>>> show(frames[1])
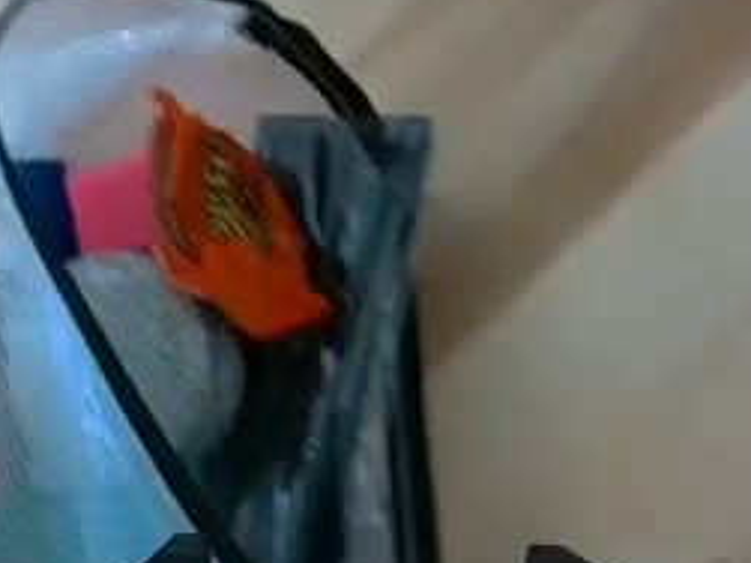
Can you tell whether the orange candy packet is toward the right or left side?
left

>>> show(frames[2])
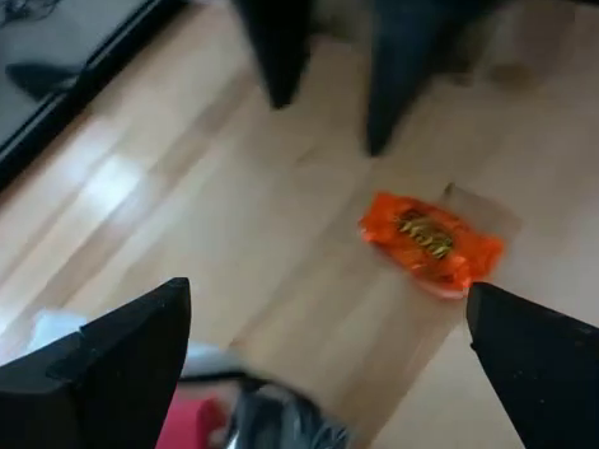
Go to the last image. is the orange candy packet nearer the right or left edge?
right

